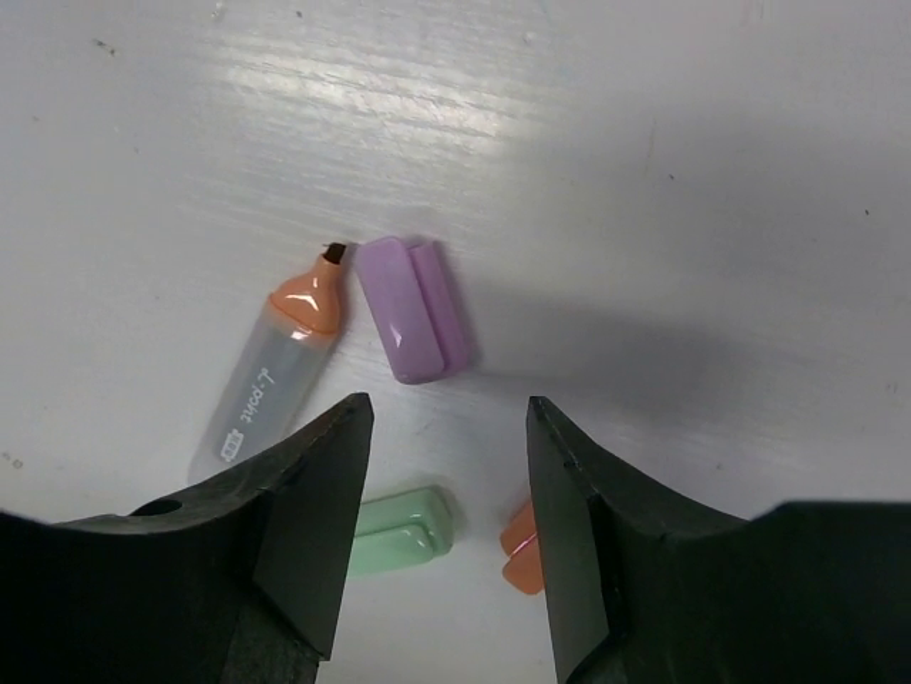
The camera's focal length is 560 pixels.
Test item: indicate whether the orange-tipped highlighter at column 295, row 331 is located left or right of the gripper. left
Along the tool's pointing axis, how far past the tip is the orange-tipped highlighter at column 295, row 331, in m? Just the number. 0.027
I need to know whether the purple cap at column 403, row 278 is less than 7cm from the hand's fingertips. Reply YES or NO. YES
